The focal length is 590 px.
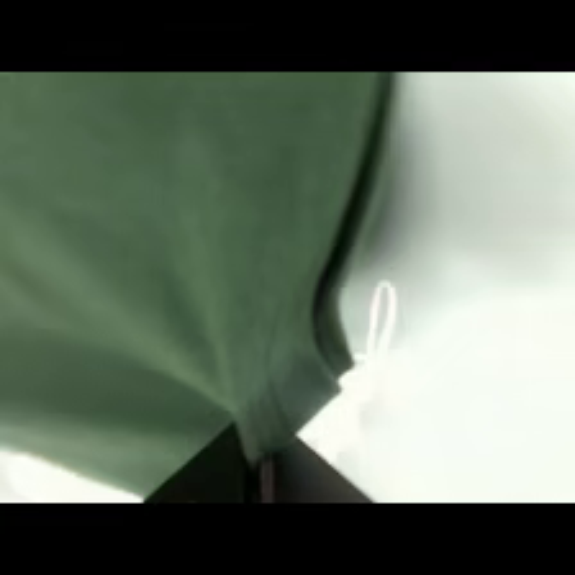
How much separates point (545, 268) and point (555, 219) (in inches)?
0.54

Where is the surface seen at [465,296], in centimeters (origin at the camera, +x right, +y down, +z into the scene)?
(6.3, -0.7, 17.2)

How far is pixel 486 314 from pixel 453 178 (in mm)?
41

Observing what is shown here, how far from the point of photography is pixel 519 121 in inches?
5.66

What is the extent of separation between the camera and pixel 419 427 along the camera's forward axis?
0.203 m

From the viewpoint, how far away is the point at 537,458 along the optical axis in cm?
18.3

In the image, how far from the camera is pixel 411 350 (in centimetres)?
19.2

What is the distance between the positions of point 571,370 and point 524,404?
18 mm

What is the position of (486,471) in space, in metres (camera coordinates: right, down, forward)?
(0.079, 0.050, 0.196)

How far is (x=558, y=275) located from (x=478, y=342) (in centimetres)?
3.1

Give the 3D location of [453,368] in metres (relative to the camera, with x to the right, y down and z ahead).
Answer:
(0.064, 0.015, 0.185)

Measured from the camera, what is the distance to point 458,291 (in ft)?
0.565

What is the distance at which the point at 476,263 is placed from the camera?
0.165 m

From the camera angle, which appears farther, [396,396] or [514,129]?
[396,396]

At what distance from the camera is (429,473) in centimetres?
20.9

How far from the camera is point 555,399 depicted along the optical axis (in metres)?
0.171

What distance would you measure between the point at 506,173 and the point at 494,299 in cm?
3.6

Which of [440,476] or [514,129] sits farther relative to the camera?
[440,476]

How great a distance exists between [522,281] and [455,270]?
1.8 cm

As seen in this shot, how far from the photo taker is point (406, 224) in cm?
17.4
